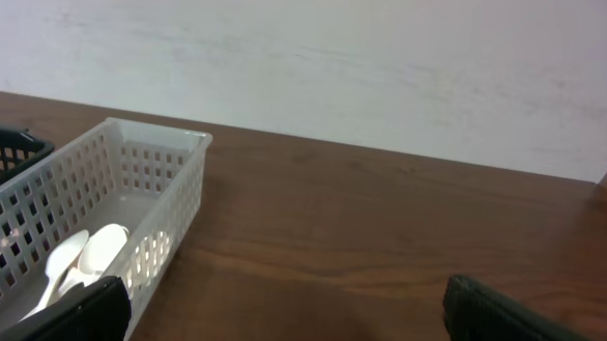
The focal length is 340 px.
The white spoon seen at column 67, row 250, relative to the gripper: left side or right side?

Left

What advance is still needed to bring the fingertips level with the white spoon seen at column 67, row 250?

About 6.6 in

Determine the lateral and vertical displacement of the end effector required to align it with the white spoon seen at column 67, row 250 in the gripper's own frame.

7.4 in left, then 4.2 in down

